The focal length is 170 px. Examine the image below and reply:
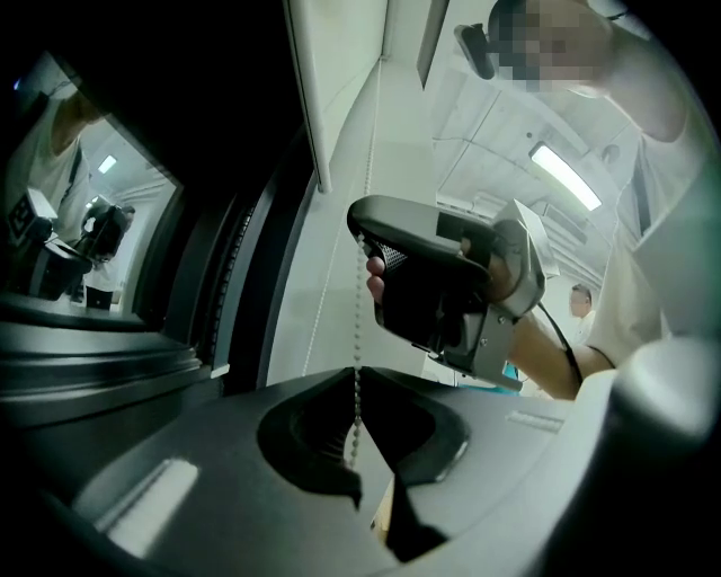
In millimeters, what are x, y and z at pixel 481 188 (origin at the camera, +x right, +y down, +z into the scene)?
(1572, -1245, 1708)

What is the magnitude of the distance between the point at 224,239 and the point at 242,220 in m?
0.033

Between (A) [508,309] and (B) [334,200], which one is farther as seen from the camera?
(B) [334,200]

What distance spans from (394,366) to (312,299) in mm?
159

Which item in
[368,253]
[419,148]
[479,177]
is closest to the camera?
[368,253]

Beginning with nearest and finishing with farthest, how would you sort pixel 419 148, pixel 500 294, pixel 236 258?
pixel 500 294 < pixel 236 258 < pixel 419 148

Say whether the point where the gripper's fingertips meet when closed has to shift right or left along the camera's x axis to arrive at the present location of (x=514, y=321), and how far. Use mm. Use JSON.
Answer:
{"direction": "right", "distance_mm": 103}

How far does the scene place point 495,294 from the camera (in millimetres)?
92

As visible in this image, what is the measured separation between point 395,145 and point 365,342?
41.4 cm

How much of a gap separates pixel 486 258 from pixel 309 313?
22.4 centimetres

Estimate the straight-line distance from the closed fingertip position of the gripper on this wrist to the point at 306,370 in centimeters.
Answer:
16.2

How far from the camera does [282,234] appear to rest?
0.227m

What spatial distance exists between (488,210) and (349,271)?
2.345 meters

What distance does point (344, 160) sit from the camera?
0.301m

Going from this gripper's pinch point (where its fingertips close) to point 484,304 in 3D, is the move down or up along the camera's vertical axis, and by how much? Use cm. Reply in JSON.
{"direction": "up", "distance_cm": 4.1}

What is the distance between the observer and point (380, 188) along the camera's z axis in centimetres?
28.9

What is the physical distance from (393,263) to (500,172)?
2.412m

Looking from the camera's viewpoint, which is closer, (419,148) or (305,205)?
(305,205)

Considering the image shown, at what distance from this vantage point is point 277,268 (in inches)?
8.62

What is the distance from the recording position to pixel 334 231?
0.269 meters

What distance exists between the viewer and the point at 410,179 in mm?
295

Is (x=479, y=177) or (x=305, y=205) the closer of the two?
(x=305, y=205)

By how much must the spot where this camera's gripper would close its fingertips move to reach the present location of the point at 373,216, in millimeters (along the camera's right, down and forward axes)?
(2, -97, -8)

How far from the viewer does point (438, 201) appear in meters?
1.699

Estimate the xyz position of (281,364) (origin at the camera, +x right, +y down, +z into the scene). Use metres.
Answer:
(-0.115, 0.117, 0.228)

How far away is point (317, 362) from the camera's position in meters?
0.233

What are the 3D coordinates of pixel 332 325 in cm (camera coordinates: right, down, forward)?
(-3.7, 5.7, 24.3)
